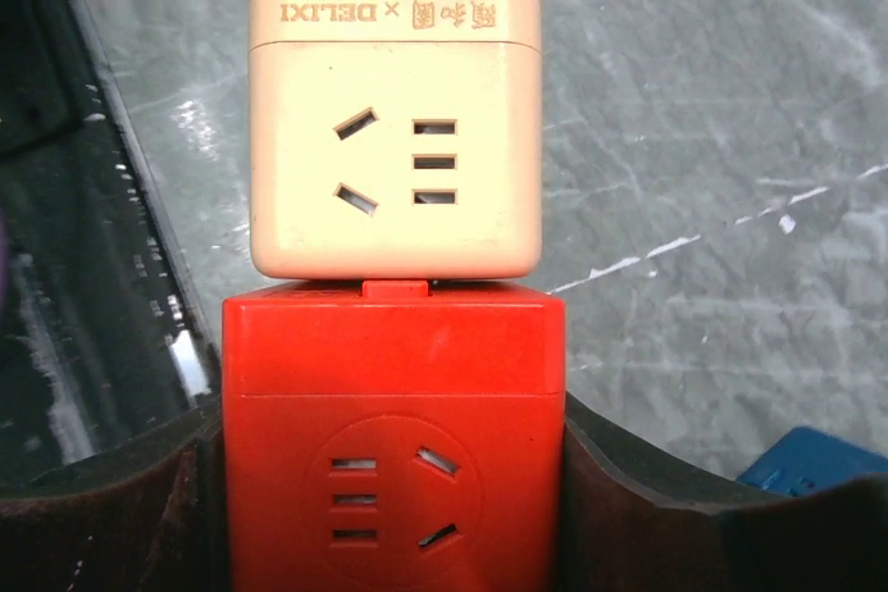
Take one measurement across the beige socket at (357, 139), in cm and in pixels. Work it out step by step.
True size: about 5.2 cm
Edges: (251, 139), (540, 139)
Apparent size = 540 - 251 = 289 px
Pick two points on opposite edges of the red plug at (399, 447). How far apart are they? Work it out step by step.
True size: about 5.6 cm
Edges: (227, 447), (559, 447)
Apparent size = 559 - 227 = 332 px
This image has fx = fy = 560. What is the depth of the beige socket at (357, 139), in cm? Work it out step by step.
Depth = focal length * true size / apparent size = 560 * 5.2 / 289 = 10.1 cm
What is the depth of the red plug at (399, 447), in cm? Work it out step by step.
Depth = focal length * true size / apparent size = 560 * 5.6 / 332 = 9.4 cm
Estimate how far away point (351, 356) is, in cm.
9.1
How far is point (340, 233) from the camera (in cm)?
9.8
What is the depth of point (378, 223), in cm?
9.8
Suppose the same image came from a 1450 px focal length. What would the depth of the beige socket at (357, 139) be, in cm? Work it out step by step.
Depth = focal length * true size / apparent size = 1450 * 5.2 / 289 = 26.1 cm
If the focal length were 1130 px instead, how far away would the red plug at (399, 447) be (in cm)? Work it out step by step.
Depth = focal length * true size / apparent size = 1130 * 5.6 / 332 = 19.1 cm
